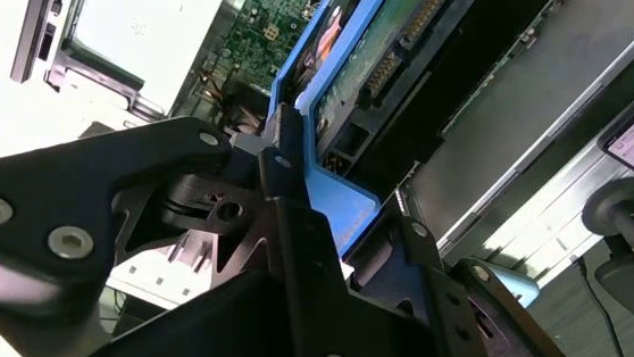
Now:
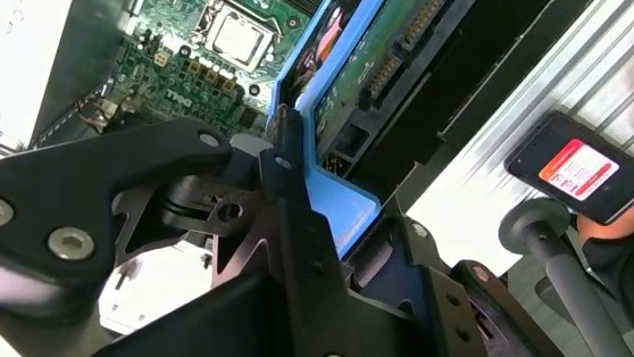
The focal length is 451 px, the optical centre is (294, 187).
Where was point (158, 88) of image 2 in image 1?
[262, 63]
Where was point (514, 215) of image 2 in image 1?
[599, 196]
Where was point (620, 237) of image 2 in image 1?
out of view
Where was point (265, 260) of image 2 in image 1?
on the gripper
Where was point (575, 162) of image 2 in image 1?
out of view
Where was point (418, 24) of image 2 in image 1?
moved
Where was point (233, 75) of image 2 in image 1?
hidden
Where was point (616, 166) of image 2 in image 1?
out of view
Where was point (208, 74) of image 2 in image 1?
hidden
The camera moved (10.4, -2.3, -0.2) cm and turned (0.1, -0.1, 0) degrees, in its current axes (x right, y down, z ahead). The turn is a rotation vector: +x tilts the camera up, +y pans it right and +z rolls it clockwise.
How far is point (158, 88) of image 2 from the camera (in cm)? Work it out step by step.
In image 1: (262, 63)
Lens distortion: small
Without the rotation = (262, 63) rotated by (-0.1, 0.1, 0) degrees = (263, 64)
Parallax in x = 263 - 158 = 105 px
Pixels from centre = 263 - 294 = -31 px
Depth = (focal length · move right - pixels from centre · move ahead) / parallax = (451 · 10.4 - (-31) · (-0.2)) / 105 = (4690.4 - 6.2) / 105 = 4684.2 / 105 = 44.6 cm
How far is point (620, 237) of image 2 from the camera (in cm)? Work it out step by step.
In image 1: out of view, so can't triangulate
Estimated depth ≈ 54.6 cm
